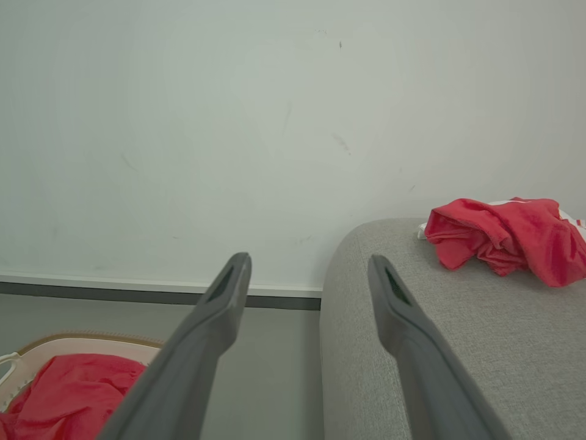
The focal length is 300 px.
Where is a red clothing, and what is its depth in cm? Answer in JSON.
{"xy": [518, 233], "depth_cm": 29.4}
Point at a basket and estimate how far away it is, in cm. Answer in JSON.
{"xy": [138, 349], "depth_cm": 49.3}
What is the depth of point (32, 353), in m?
0.458
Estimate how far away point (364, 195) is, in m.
0.631
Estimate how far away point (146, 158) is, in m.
0.587
